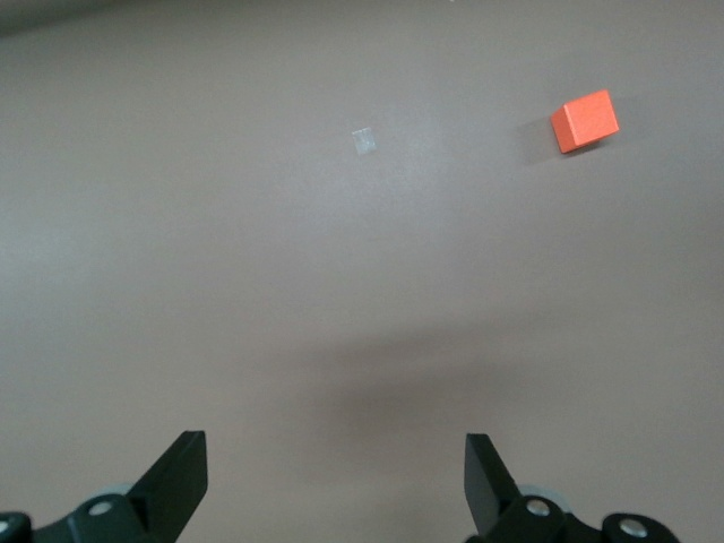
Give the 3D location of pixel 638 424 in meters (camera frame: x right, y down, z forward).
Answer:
(0.351, 0.191, 0.559)

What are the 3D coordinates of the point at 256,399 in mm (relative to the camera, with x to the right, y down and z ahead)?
(-150, 169, 599)

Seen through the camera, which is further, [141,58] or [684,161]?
[141,58]

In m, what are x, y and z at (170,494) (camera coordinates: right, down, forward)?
(-0.055, 0.061, 0.122)

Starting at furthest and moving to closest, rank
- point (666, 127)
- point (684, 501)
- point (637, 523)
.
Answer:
point (684, 501) > point (666, 127) > point (637, 523)

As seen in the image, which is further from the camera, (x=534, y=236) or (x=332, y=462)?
(x=332, y=462)

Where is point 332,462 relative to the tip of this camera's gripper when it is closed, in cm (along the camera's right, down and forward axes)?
(-3.6, 19.2, 43.5)

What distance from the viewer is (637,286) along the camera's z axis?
21.34 inches

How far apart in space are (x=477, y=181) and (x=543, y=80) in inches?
5.59

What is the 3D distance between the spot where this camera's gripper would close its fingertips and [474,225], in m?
0.433

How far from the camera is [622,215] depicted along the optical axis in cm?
53.5

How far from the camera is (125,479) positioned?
628mm

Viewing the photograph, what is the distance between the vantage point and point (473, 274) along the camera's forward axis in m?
0.558

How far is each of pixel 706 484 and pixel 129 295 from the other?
0.800m

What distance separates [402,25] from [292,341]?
423mm

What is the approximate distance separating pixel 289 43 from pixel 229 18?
0.084 meters

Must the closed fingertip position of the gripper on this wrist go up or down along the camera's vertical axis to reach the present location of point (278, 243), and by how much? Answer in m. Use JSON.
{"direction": "up", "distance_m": 0.105}

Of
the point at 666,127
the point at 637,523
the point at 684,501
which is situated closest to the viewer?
the point at 637,523

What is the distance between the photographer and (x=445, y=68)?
0.535 meters

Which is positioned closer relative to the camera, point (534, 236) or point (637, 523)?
point (637, 523)

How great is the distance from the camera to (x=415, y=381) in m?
0.578

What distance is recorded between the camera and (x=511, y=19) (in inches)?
20.60

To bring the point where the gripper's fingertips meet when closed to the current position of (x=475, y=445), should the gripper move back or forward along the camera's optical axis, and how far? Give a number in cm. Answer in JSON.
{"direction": "back", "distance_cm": 2.5}

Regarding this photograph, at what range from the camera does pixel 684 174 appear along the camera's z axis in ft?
1.720

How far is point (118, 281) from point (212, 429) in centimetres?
24.3

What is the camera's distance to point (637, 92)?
1.705 ft

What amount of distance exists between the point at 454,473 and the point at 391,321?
0.222 meters
